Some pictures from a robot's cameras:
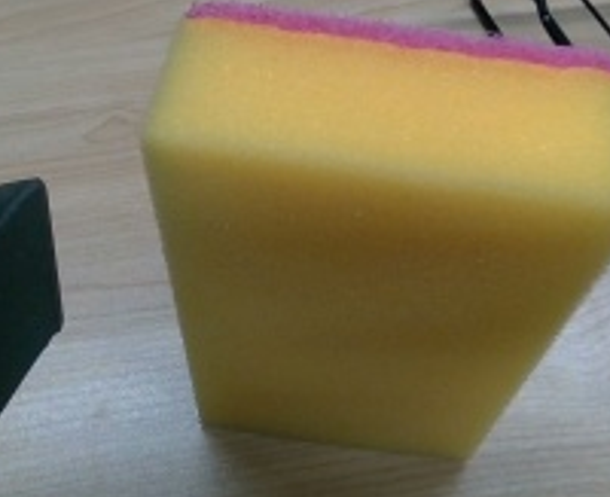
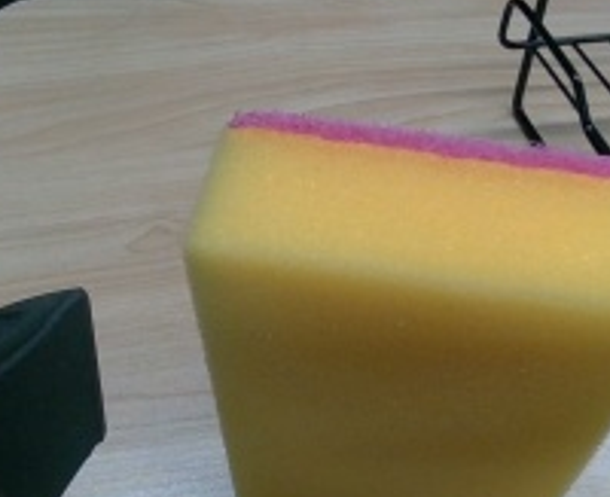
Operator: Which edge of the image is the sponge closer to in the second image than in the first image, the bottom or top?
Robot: bottom
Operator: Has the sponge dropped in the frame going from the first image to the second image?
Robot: yes
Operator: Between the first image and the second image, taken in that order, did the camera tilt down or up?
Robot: up
